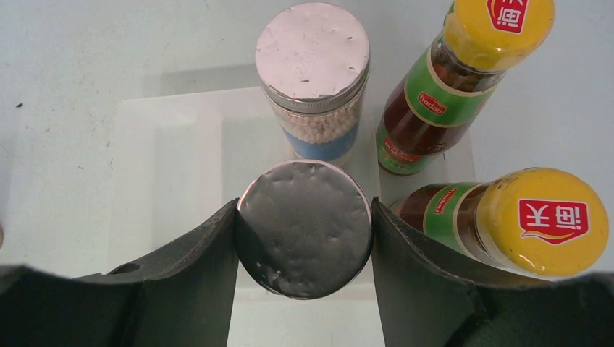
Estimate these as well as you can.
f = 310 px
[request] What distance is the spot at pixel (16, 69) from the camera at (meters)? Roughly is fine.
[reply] 0.35m.
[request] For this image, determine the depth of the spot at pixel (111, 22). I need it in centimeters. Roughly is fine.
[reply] 35cm.
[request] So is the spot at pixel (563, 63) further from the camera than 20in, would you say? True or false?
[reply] False.
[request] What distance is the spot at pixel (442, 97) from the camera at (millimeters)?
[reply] 142mm.
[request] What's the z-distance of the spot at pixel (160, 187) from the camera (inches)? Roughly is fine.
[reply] 12in.
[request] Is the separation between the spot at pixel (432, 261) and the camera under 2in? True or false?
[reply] False.
